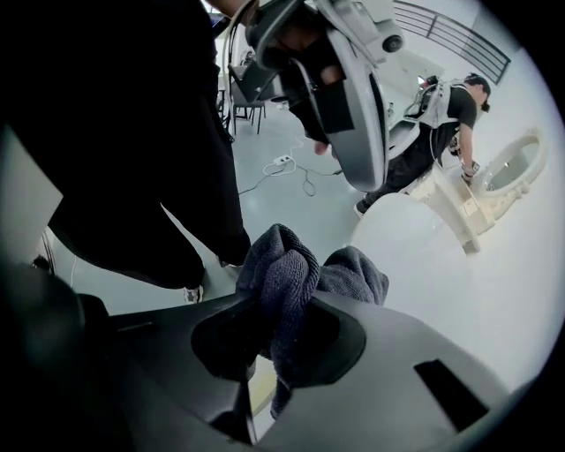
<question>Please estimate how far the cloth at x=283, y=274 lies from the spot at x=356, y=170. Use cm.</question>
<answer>around 8.3 centimeters</answer>
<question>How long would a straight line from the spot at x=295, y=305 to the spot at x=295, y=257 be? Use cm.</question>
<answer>around 3.2 centimeters</answer>
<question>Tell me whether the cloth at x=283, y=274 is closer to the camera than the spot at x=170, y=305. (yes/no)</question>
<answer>yes</answer>
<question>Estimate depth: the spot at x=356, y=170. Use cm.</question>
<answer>around 7.7 centimeters</answer>
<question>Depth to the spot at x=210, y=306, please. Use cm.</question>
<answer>around 6.3 centimeters</answer>
